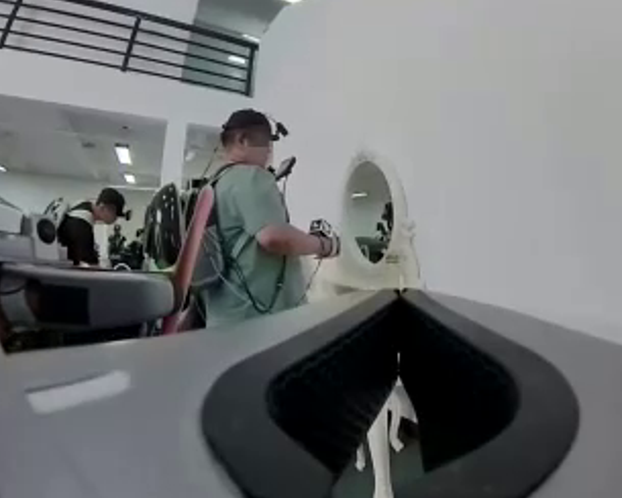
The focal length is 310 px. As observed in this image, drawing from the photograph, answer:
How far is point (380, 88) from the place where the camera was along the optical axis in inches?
62.19

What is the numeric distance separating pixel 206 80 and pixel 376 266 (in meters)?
3.581

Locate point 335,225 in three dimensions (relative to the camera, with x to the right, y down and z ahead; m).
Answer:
(0.157, -0.151, 2.075)

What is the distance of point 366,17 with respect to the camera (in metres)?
1.637

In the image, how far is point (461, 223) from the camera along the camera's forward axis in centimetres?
121.3

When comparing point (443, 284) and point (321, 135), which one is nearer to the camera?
point (443, 284)

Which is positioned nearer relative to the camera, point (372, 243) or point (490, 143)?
point (490, 143)

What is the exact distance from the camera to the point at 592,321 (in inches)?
30.71

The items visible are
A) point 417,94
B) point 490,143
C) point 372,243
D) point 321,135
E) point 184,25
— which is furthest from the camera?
point 184,25

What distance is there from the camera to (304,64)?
2.406 meters

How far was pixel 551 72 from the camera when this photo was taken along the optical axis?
0.736 m

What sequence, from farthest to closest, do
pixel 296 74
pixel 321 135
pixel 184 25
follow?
1. pixel 184 25
2. pixel 296 74
3. pixel 321 135

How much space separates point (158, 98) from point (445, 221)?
345.1 centimetres

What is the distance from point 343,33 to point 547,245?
1957 mm

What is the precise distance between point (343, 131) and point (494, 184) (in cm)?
116.2

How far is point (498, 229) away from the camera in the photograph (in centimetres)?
105.9

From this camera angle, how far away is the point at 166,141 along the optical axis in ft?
10.913

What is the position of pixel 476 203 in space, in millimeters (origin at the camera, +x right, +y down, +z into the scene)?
(664, -160, 1134)

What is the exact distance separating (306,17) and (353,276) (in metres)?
2.363

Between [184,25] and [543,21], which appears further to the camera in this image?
[184,25]

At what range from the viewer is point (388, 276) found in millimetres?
1520

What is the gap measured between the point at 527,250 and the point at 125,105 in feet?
12.891

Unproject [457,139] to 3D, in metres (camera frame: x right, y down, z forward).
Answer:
(0.624, -0.452, 1.165)
